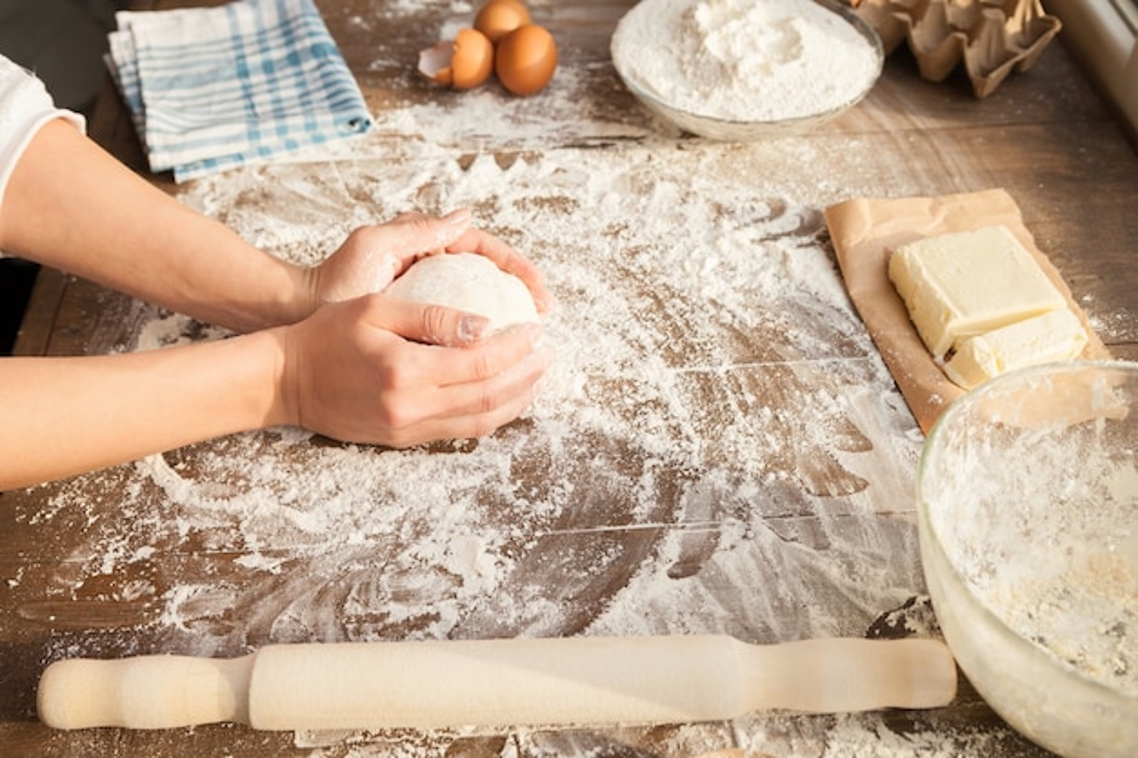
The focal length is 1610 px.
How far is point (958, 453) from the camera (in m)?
0.751
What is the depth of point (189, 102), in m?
1.045
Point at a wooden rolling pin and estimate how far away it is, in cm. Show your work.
Location: (504, 686)
Edge pixels: (39, 693), (955, 671)
Size in pixels = √((955 - 39)² + (693 - 671)²) = 916 px
Actual size ≈ 40.7 cm
Distance from the camera = focal length · actual size / size in pixels = 1610 · 40.7 / 916 = 71.5 cm
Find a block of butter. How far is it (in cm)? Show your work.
Location: (984, 304)
Edge pixels: (891, 255), (1077, 355)
Size in pixels = √((1077 - 891)² + (355 - 255)²) = 211 px
Actual size ≈ 11.4 cm
Distance from the camera = focal length · actual size / size in pixels = 1610 · 11.4 / 211 = 87.0 cm
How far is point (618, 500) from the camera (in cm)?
81.5
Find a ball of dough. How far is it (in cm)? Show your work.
Location: (468, 288)
Edge pixels: (404, 273), (535, 306)
Size in pixels = √((535 - 404)² + (306 - 273)²) = 135 px
Actual size ≈ 7.2 cm
Distance from the camera = focal length · actual size / size in pixels = 1610 · 7.2 / 135 = 85.9 cm
